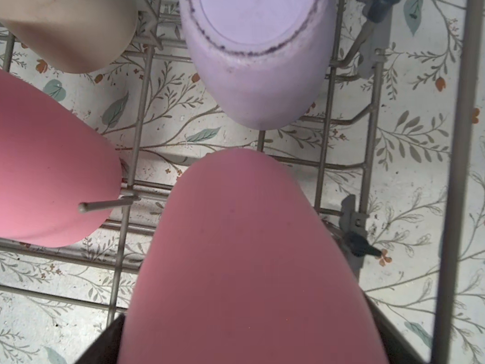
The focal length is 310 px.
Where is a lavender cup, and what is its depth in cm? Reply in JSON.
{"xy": [254, 13], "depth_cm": 10.3}
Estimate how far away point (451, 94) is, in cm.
24.3
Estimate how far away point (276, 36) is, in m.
0.102
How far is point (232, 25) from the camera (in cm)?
10.4
